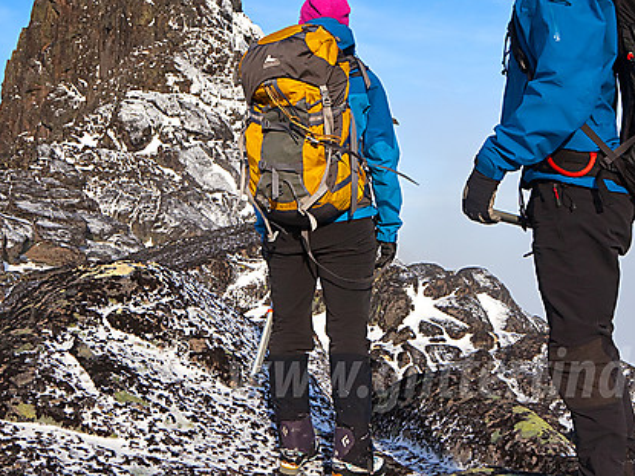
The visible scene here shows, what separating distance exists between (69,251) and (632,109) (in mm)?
62572

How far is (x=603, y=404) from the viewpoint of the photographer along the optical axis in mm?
4893

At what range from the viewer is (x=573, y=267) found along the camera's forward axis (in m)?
4.89

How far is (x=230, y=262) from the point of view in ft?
138

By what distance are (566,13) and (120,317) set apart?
211 inches

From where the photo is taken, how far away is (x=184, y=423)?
6.77 meters

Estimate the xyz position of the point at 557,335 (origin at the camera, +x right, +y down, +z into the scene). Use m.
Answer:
(1.60, 0.65, 5.03)

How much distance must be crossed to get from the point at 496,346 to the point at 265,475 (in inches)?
1966

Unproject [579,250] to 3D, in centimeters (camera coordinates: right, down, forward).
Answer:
(170, 7, 486)

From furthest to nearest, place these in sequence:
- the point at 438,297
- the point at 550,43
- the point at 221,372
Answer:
the point at 438,297
the point at 221,372
the point at 550,43

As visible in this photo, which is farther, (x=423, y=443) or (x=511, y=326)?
(x=511, y=326)

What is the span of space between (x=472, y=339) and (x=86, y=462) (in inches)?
1954

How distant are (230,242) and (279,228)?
39.6m

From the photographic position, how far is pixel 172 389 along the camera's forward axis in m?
7.19

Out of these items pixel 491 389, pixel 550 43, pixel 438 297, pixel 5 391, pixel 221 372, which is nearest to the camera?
pixel 550 43

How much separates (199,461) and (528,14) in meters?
4.41

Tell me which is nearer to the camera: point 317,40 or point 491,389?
point 317,40

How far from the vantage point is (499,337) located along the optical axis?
55764 mm

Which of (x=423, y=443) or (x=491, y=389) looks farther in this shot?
(x=491, y=389)

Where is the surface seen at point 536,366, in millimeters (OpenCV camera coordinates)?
(11517, 6750, 39725)

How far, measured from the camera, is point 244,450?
21.6 feet

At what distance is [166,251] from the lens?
46.8 meters

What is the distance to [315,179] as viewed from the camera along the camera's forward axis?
6.03 metres
